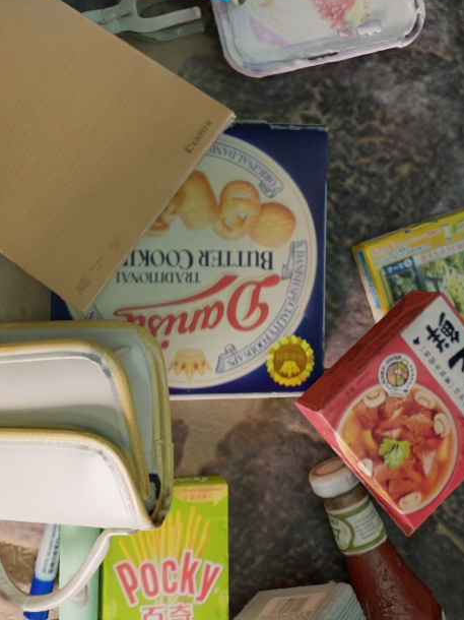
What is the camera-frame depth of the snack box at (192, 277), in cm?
61.3
